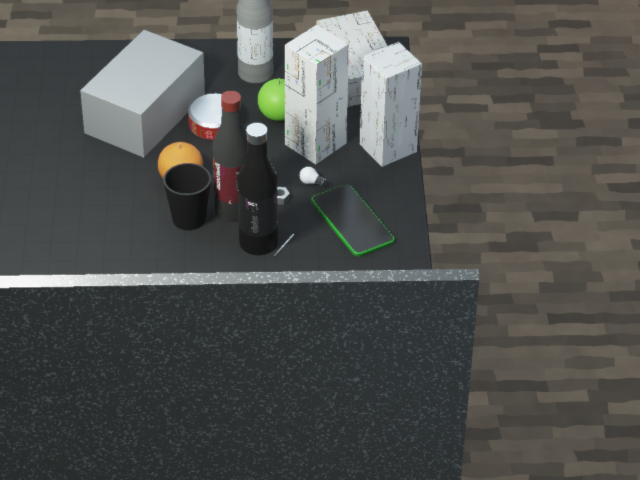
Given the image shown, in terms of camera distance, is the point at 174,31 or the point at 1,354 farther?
the point at 174,31

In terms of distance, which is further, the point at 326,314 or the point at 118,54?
the point at 118,54

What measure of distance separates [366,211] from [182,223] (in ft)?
0.953

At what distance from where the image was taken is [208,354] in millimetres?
2609

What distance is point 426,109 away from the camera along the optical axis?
15.012ft

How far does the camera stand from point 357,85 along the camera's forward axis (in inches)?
131.80

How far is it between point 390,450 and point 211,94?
83.5 centimetres

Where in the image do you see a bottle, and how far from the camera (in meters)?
[228,157], 3.075 meters

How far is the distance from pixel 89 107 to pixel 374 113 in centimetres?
46.4

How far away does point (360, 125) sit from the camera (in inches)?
128.99

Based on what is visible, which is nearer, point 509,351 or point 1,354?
point 1,354

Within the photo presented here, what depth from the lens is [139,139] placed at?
10.674 ft

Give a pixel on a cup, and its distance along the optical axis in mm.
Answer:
(187, 194), 3088 mm

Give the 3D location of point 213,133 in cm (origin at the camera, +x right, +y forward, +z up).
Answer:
(-17.4, 329.4, 17.4)

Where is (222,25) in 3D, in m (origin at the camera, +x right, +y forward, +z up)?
(-0.232, 4.789, 0.510)

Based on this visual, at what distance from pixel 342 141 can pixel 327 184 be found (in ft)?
0.316

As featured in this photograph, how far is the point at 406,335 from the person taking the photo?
259.6 cm

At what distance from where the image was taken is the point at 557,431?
12.763 feet

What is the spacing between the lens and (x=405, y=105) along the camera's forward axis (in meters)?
3.204
